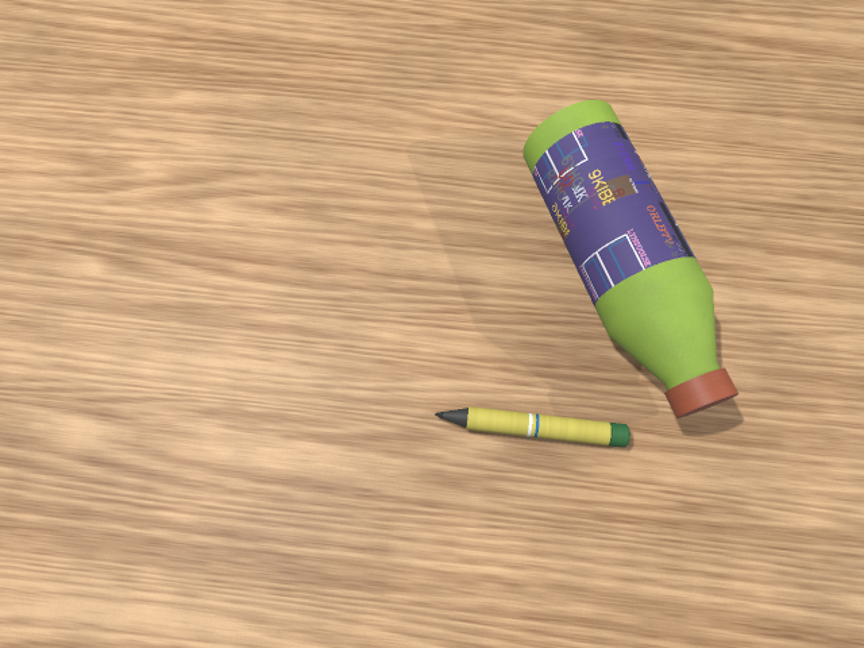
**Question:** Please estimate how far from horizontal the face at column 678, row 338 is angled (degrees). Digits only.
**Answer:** 31

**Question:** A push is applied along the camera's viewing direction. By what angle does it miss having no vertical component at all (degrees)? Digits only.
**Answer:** 69

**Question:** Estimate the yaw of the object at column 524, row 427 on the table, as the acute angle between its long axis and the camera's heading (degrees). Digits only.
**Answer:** 85

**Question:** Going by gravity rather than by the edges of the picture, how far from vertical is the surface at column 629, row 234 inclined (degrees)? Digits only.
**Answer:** 72

